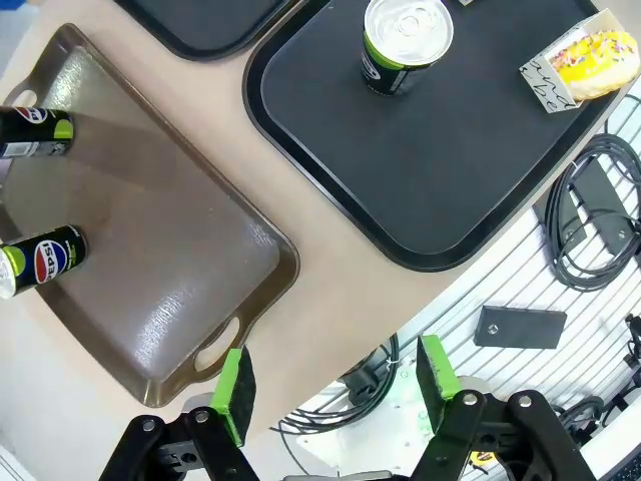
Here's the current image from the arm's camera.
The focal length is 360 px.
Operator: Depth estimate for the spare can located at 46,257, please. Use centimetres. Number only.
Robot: 28.5
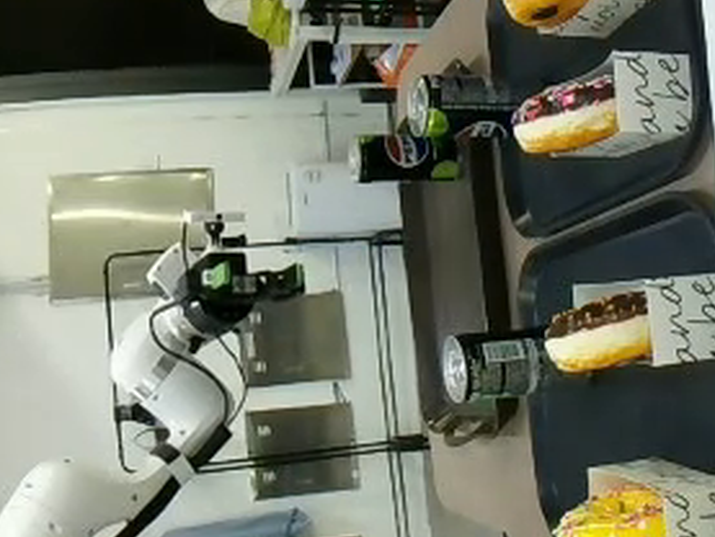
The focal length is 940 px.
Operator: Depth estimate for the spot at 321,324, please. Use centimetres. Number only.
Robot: 503.0
